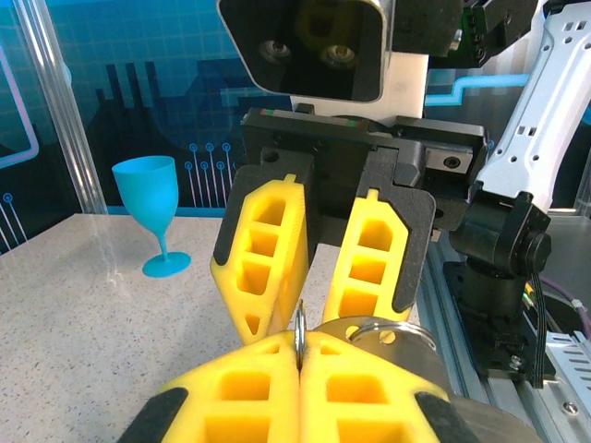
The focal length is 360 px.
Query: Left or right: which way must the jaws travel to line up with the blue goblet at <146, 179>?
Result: Left
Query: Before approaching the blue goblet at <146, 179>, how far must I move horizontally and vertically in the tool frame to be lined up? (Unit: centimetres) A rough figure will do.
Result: 20 centimetres to the left / 9 centimetres down
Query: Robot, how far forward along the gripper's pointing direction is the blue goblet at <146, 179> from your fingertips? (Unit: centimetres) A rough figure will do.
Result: 37 centimetres
